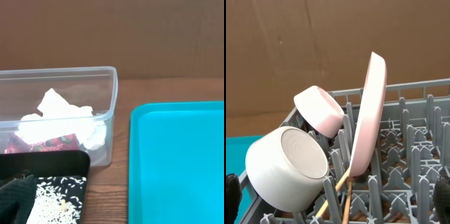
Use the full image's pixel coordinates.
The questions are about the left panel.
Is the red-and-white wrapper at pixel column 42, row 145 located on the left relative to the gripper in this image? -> Yep.
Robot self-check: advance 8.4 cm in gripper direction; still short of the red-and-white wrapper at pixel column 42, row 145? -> Yep.
